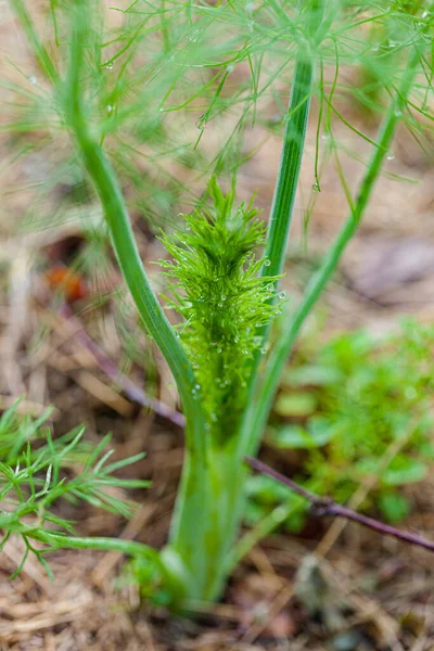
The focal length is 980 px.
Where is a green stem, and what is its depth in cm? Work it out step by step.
Position in the image: (127, 241)
Opposite edges: (72, 13), (202, 459)
Apparent span = sqrt((202 - 72)^2 + (459 - 13)^2) = 465 px
Physical span ≈ 11.9 cm
Depth = focal length * physical span / apparent span = 980 * 11.9 / 465 = 25.1 cm
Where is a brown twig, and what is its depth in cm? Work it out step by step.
Position in the image: (119, 374)
Opposite edges: (61, 314), (182, 426)
Apparent span = sqrt((182 - 61)^2 + (426 - 314)^2) = 165 px
Physical span ≈ 6.2 cm
Depth = focal length * physical span / apparent span = 980 * 6.2 / 165 = 36.8 cm
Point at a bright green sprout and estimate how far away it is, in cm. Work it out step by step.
Position in the image: (221, 302)
Opposite edges: (213, 178), (226, 434)
Apparent span = sqrt((226 - 213)^2 + (434 - 178)^2) = 256 px
Physical span ≈ 6.9 cm
Depth = focal length * physical span / apparent span = 980 * 6.9 / 256 = 26.4 cm
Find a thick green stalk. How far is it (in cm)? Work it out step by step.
Position in the image: (324, 270)
Opposite edges: (243, 449), (419, 52)
Apparent span = sqrt((419 - 243)^2 + (449 - 52)^2) = 434 px
Physical span ≈ 13.7 cm
Depth = focal length * physical span / apparent span = 980 * 13.7 / 434 = 30.9 cm
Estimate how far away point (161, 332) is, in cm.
26.1
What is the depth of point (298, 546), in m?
0.369
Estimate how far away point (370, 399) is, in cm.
35.9
